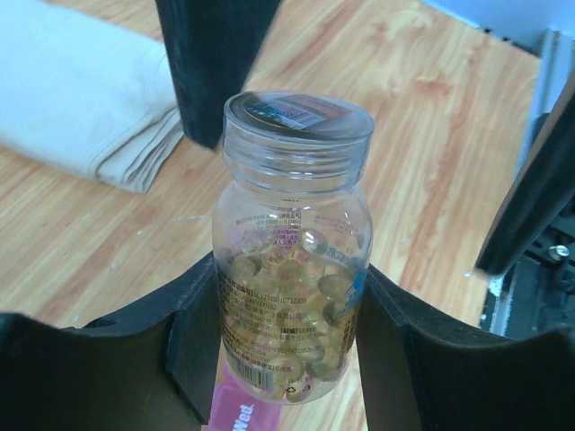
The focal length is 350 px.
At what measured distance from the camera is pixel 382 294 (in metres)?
0.101

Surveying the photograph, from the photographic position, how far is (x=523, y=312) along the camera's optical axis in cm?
28.1

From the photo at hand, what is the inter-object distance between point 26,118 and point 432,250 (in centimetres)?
33.1

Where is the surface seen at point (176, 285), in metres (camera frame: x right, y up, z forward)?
(-0.035, -0.020, 0.104)

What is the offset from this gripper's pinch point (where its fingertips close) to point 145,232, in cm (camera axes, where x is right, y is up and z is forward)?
(-10.8, 0.9, 10.9)

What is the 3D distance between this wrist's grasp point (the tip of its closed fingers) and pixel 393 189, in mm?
197

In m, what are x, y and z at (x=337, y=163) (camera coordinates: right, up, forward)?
(0.010, 0.013, 0.083)

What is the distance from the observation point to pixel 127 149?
10.12 inches

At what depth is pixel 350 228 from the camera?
0.326 feet

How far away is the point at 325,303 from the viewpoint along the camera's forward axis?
0.331ft

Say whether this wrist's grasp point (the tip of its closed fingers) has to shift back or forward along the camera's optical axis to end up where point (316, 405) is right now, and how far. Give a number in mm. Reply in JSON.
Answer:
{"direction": "forward", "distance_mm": 75}

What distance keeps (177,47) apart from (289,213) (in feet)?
0.167

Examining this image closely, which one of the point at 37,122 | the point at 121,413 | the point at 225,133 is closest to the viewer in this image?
the point at 121,413

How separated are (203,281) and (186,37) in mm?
68

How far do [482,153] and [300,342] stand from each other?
1.102ft

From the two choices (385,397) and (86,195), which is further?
(86,195)

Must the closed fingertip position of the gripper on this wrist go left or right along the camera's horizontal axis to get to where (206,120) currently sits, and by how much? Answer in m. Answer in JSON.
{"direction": "left", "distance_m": 0.025}

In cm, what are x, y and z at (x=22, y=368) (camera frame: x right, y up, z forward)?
(-3.1, -1.7, 3.9)

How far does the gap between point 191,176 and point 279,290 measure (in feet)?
0.696

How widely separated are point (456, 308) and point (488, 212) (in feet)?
0.350

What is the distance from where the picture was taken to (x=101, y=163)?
0.815 feet

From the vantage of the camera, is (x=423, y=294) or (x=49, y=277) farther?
(x=423, y=294)

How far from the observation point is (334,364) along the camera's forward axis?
114mm

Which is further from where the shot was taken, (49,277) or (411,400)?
(49,277)

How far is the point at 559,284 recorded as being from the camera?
0.293 meters

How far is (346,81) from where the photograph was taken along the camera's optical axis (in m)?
0.376

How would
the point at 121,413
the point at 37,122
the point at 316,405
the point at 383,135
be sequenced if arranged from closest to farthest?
the point at 121,413, the point at 316,405, the point at 37,122, the point at 383,135
